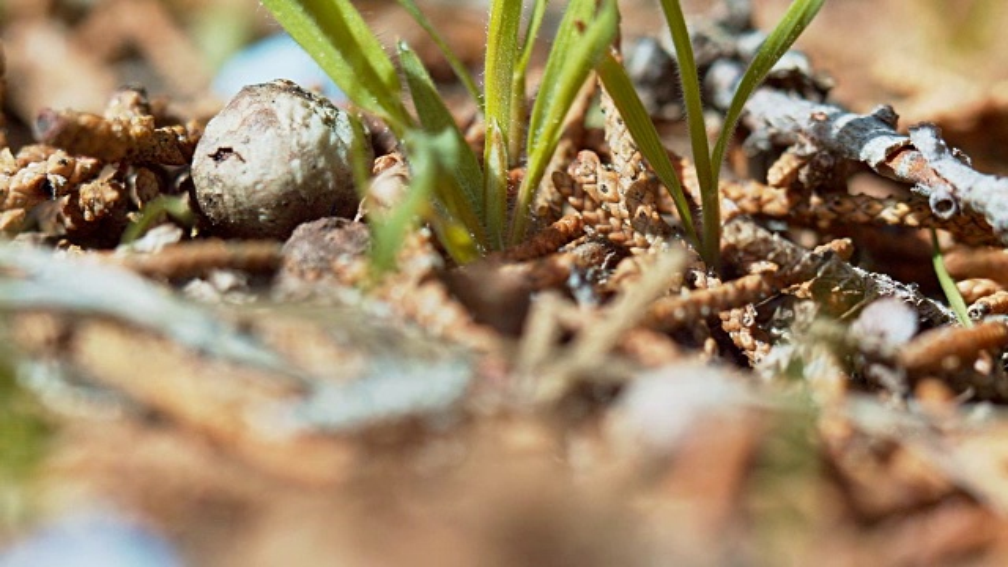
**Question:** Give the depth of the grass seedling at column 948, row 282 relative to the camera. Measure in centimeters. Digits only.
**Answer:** 10.0

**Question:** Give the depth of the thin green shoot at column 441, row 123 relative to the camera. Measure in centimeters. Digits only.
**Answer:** 9.6

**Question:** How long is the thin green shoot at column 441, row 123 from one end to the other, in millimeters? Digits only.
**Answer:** 13

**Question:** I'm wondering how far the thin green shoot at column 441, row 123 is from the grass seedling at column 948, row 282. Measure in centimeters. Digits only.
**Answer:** 3.3

